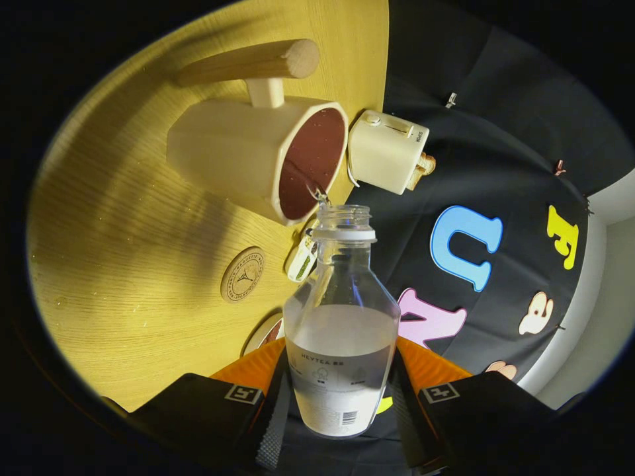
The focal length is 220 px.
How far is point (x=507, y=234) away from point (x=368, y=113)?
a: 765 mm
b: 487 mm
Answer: a
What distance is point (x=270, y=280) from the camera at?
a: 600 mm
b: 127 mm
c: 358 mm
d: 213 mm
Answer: c
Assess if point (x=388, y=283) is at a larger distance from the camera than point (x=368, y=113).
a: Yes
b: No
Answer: a
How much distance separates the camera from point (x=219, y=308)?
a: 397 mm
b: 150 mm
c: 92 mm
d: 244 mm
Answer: d
